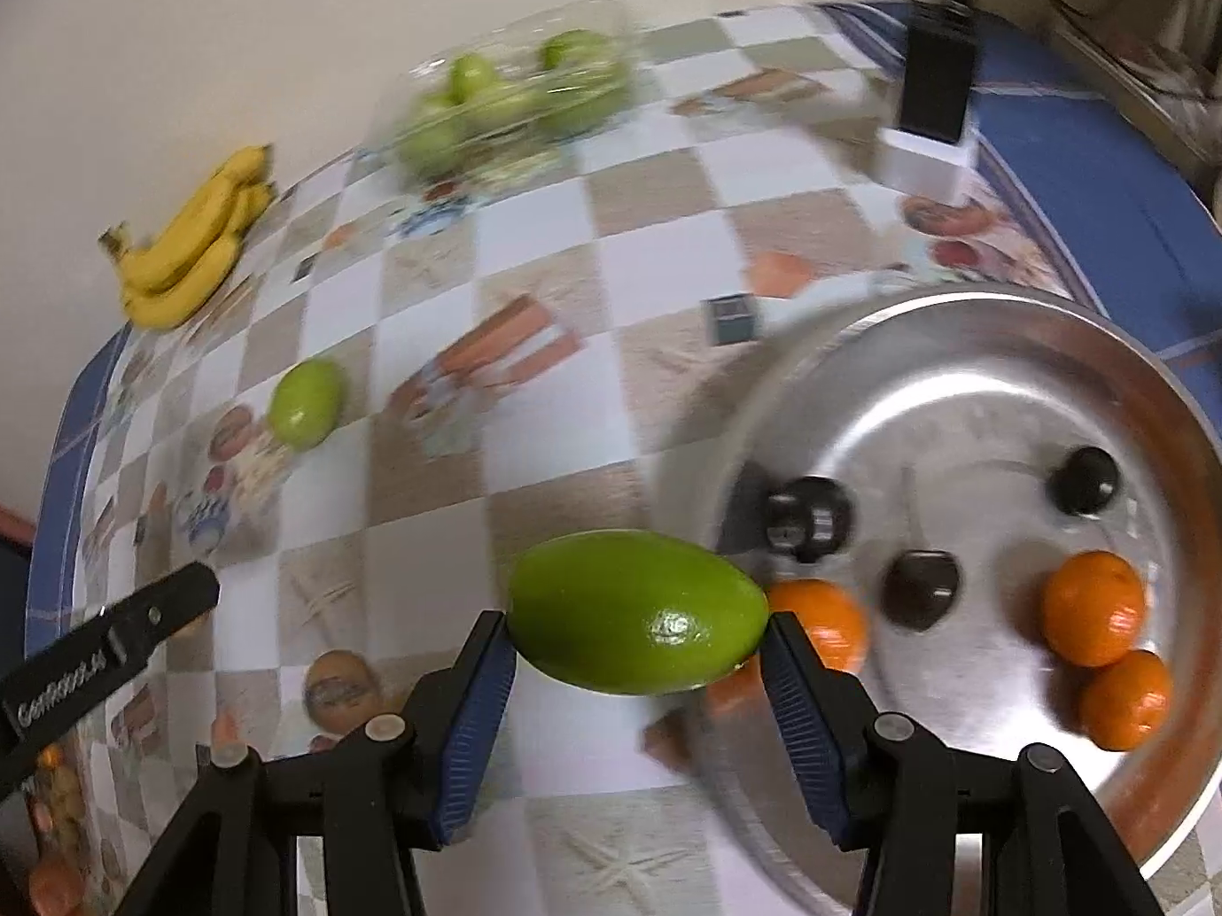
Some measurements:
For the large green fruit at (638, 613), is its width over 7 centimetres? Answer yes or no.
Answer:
No.
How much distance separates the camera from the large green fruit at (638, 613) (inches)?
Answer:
The depth is 4.0 inches.
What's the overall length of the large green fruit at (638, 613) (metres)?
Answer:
Looks like 0.055 metres.
